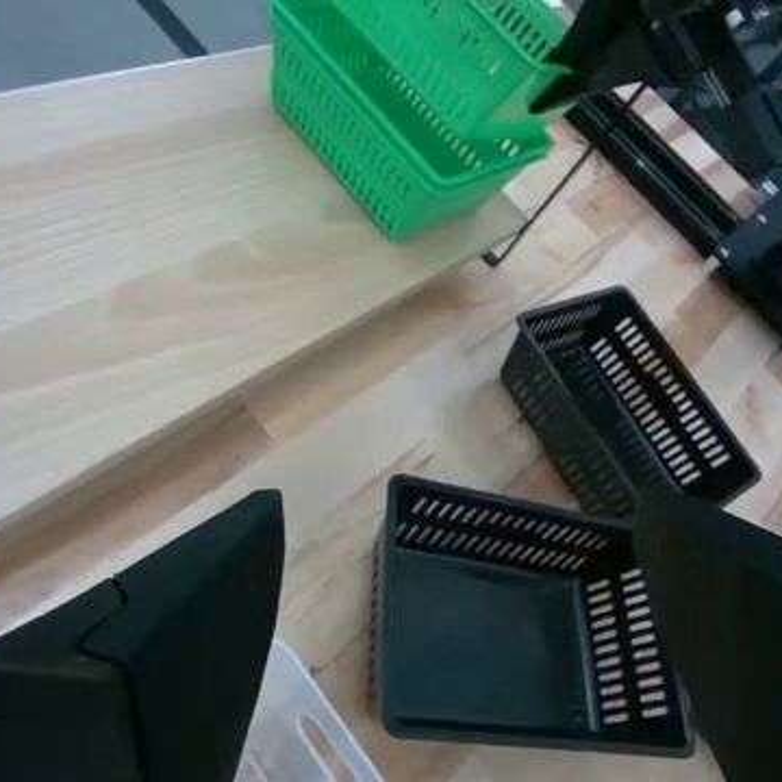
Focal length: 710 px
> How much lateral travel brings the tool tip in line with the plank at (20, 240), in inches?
Should be 7.2 in left.
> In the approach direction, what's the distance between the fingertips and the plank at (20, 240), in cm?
Around 22.7 cm forward.
